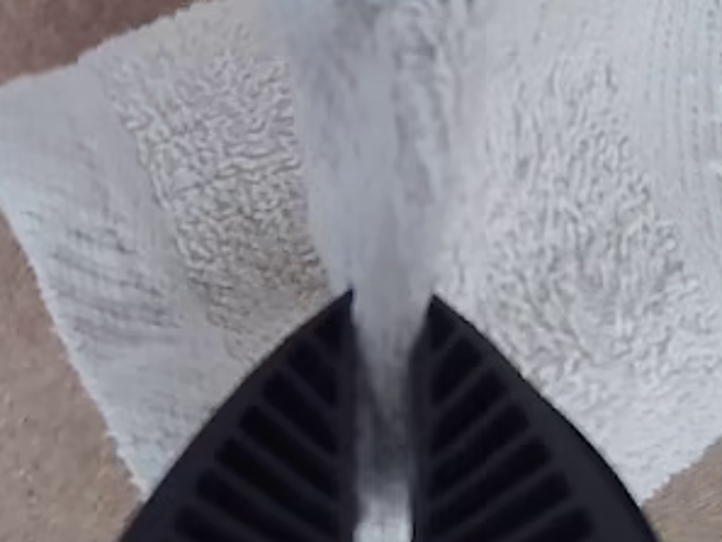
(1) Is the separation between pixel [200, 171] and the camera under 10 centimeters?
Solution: no
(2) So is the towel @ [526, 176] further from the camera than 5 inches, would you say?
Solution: yes
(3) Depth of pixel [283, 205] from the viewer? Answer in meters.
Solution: 0.154
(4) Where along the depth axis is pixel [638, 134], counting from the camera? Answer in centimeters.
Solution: 16.0
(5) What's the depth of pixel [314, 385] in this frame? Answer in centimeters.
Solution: 11.0
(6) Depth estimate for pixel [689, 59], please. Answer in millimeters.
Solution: 163
